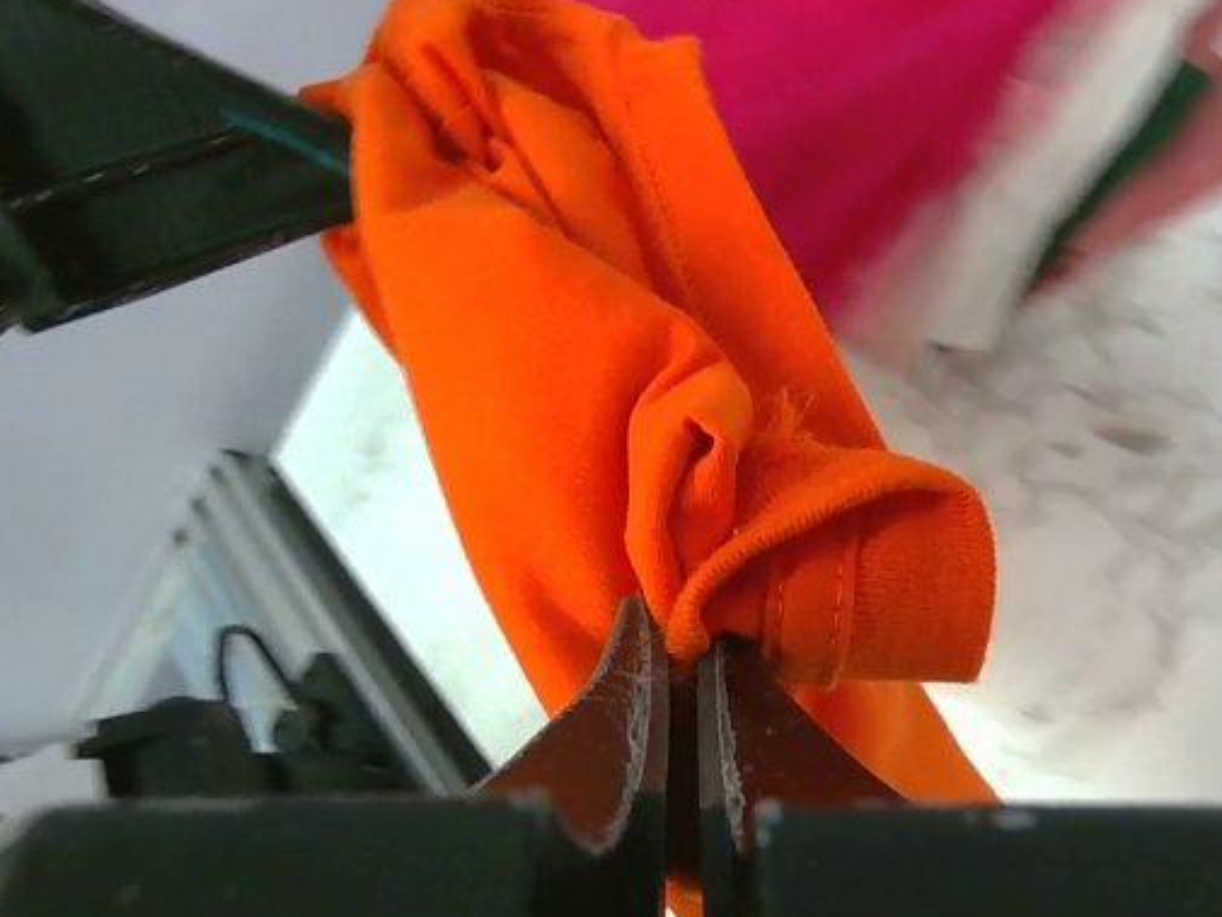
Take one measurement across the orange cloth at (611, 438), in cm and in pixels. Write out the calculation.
True span ≈ 7.3 cm
Edges: (456, 519), (823, 328)
Span in pixels = √((823 - 456)² + (519 - 328)²) = 414 px
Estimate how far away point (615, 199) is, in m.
0.185
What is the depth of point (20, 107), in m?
0.190
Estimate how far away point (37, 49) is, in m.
0.188
